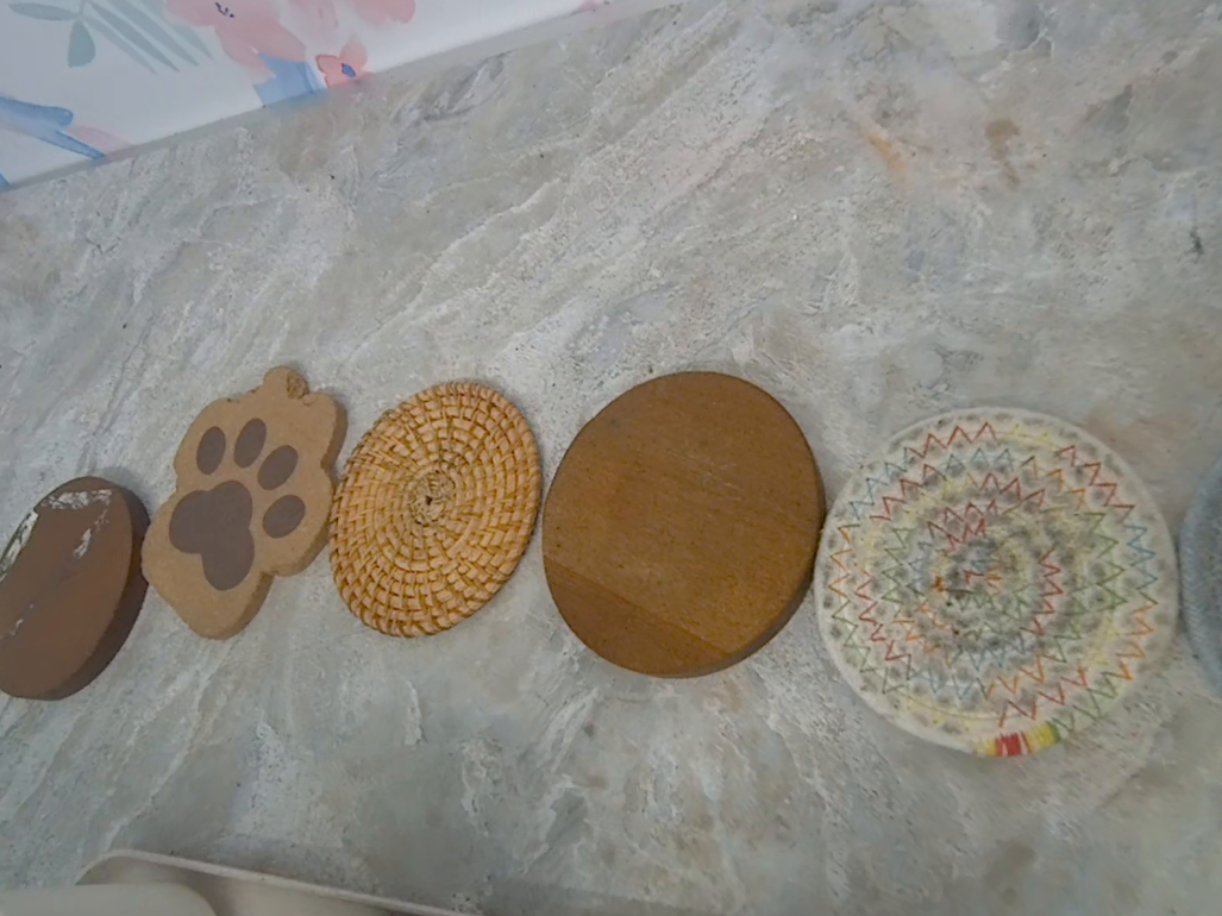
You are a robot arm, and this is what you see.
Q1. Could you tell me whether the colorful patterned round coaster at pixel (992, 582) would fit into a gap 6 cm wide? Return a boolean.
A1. false

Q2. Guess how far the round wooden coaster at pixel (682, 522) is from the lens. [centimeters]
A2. 29.0

